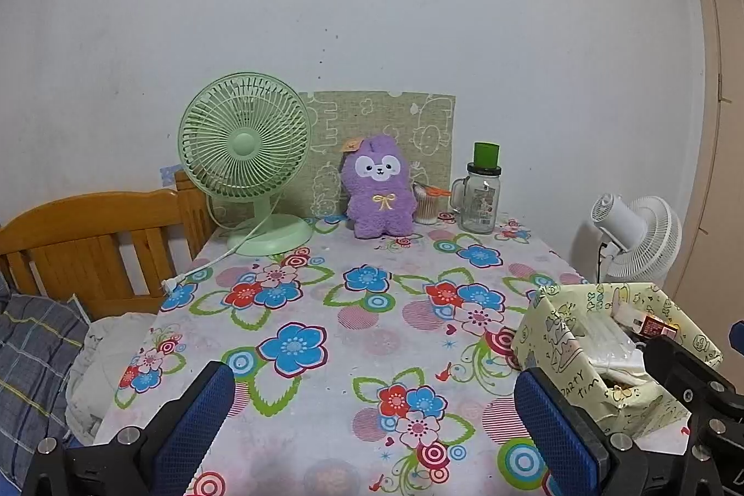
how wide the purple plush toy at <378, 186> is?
12.5 centimetres

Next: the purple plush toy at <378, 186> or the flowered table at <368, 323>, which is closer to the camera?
the flowered table

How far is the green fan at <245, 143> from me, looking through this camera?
45.7 centimetres

